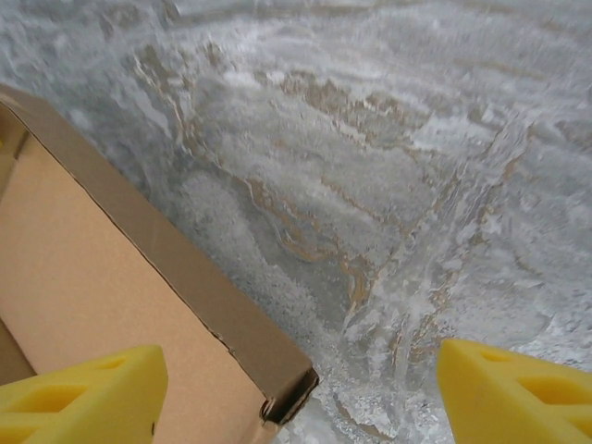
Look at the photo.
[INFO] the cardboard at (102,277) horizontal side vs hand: left
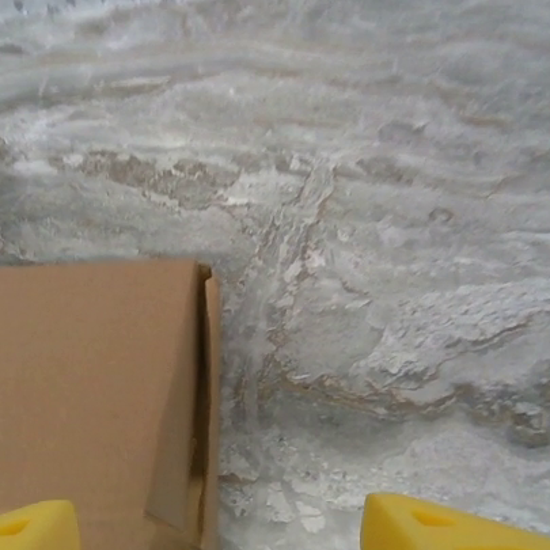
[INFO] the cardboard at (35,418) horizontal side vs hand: left
